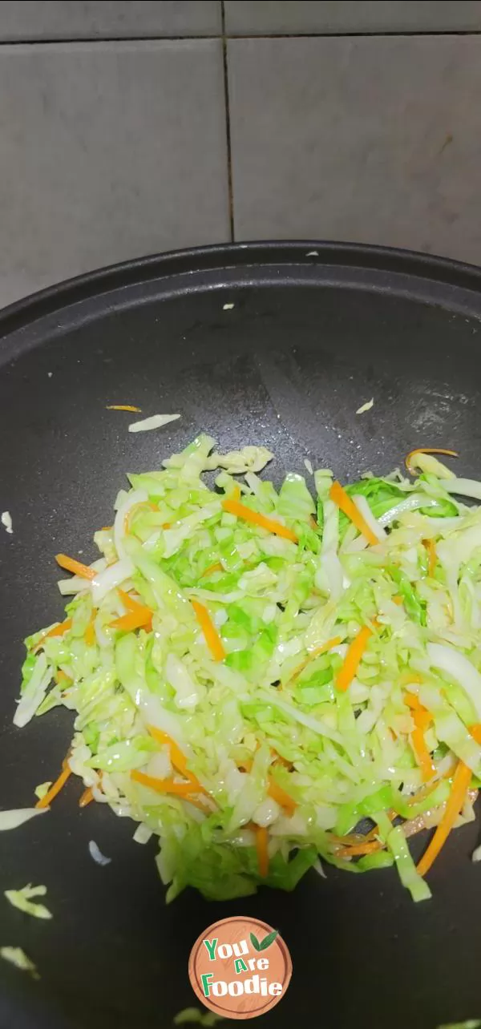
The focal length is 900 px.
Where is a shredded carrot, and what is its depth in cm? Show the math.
Pixel: (447, 816)
Opposite edges: (422, 875), (466, 764)
Apparent span = √((466 − 422)² + (875 − 764)²) = 119 px
True span ≈ 6.0 cm
Distance from the camera = focal length × true span ÷ apparent span = 900 × 6.0 ÷ 119 = 45.4 cm
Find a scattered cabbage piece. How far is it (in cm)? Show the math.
Pixel: (241, 460)
Opposite edges: (206, 464), (273, 456)
Apparent span = √((273 − 206)² + (464 − 456)²) = 67 px
True span ≈ 4.2 cm
Distance from the camera = focal length × true span ÷ apparent span = 900 × 4.2 ÷ 67 = 56.4 cm
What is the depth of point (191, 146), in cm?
54.5
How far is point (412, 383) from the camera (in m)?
0.543
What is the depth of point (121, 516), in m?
0.529
